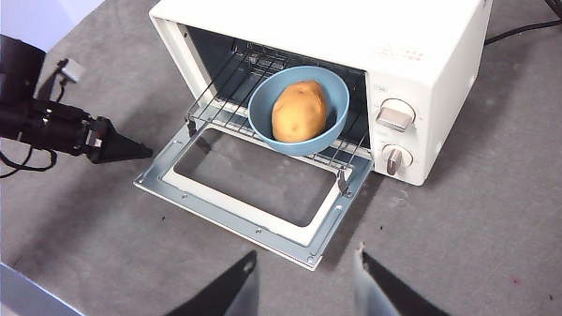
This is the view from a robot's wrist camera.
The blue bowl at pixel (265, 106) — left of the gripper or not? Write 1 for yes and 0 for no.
1
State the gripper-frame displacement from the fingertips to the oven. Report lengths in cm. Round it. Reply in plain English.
In gripper coordinates, the offset from the fingertips to the oven is 7 centimetres to the right, 8 centimetres up and 37 centimetres forward.
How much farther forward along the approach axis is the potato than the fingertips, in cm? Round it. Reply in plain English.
The forward distance from the fingertips along the gripper's axis to the potato is 35 centimetres.
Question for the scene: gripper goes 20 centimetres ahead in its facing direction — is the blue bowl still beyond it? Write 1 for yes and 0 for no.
1
